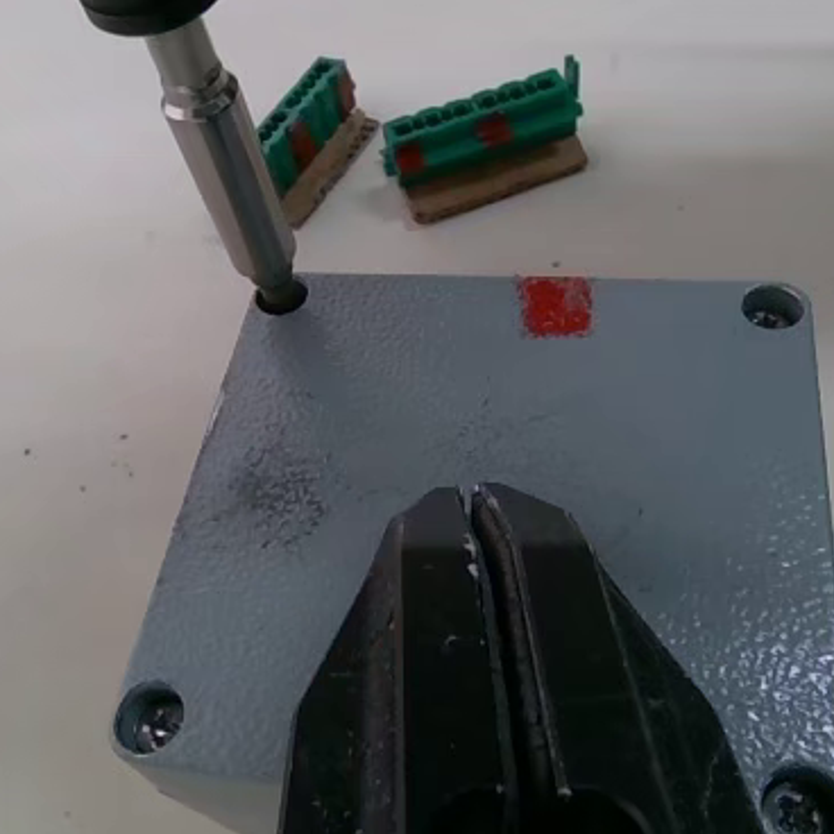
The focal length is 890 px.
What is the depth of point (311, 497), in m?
0.111
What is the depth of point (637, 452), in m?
0.108
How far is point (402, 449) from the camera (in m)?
0.108
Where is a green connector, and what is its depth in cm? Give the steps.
Position in the image: (511, 118)
Edges: (385, 162), (577, 93)
Span in the image = √((577 − 385)² + (162 − 93)²) = 204 px
Physical span ≈ 4.8 cm
Distance = focal length × physical span / span in the image = 890 × 4.8 / 204 = 20.9 cm
